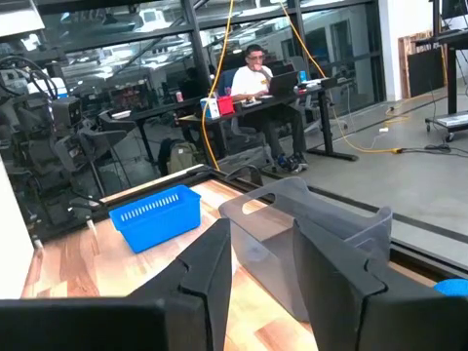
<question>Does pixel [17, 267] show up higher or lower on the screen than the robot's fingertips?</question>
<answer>lower</answer>
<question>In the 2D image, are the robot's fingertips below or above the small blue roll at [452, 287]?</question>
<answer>above</answer>
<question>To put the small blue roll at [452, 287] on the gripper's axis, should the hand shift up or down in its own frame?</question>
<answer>down</answer>
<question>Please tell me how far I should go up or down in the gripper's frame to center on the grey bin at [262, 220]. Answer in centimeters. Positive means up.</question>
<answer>-17.6</answer>
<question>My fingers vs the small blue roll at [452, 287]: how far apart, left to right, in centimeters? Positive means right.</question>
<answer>17.6</answer>
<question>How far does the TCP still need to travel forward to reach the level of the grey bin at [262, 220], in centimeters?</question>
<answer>33.4</answer>
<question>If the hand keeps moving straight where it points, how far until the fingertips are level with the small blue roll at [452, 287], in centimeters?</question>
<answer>12.6</answer>
